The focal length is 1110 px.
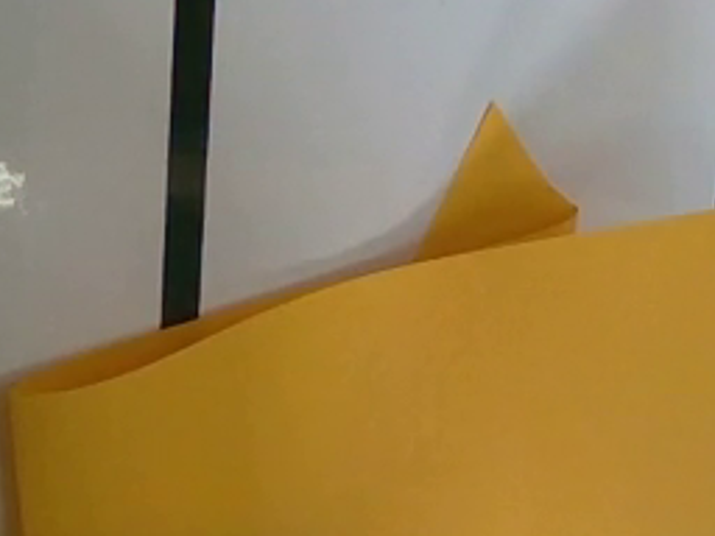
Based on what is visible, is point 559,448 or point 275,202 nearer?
point 275,202

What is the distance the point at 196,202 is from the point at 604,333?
0.06 metres

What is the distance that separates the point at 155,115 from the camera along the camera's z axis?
0.08 meters

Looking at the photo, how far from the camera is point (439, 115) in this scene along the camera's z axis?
0.11m

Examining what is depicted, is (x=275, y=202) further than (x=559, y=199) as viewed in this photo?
No

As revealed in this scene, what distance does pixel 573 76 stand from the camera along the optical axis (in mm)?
125

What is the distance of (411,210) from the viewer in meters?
0.11

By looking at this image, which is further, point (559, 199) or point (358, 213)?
point (559, 199)

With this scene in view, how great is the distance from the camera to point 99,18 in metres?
0.08

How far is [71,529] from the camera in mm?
78

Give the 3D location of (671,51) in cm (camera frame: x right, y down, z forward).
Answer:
(3.8, -2.6, 14.2)

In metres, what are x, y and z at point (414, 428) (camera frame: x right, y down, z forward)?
(0.005, 0.015, 0.104)

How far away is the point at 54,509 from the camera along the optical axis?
0.253ft

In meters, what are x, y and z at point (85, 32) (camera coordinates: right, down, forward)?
(-0.019, -0.016, 0.075)

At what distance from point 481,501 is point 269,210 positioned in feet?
0.13

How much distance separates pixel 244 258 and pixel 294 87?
0.01m

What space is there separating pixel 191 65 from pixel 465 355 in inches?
1.64

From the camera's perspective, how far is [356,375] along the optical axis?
9.8 centimetres

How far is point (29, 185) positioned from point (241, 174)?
0.02 meters

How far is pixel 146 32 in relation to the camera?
0.260ft

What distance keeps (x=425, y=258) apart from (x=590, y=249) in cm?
2.2
